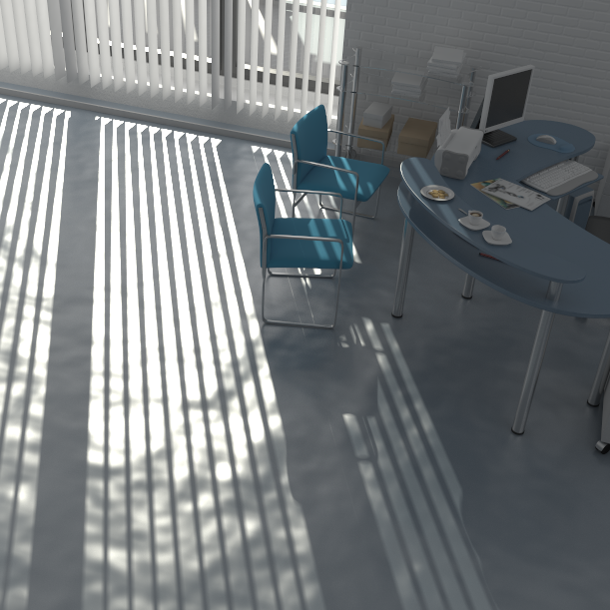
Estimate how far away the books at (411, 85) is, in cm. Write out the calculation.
Endpoints: (391, 85), (425, 85)
Actual size ~ 23.0 cm
Apparent size = 425 - 391 = 34 px
Focal length ~ 890 px
Depth = focal length * actual size / apparent size = 890 * 23.0 / 34 = 602.1 cm
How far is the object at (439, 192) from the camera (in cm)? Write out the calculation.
Endpoints: (420, 189), (454, 196)
Actual size ~ 15.9 cm
Apparent size = sqrt((454 - 420)**2 + (196 - 189)**2) = 35 px
Depth = focal length * actual size / apparent size = 890 * 15.9 / 35 = 404.3 cm
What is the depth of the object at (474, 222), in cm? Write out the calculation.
Endpoints: (458, 219), (489, 226)
Actual size ~ 13.9 cm
Apparent size = sqrt((489 - 458)**2 + (226 - 219)**2) = 32 px
Depth = focal length * actual size / apparent size = 890 * 13.9 / 32 = 386.6 cm
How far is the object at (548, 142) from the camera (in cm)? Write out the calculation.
Endpoints: (528, 137), (574, 149)
Actual size ~ 27.8 cm
Apparent size = sqrt((574 - 528)**2 + (149 - 137)**2) = 48 px
Depth = focal length * actual size / apparent size = 890 * 27.8 / 48 = 515.5 cm
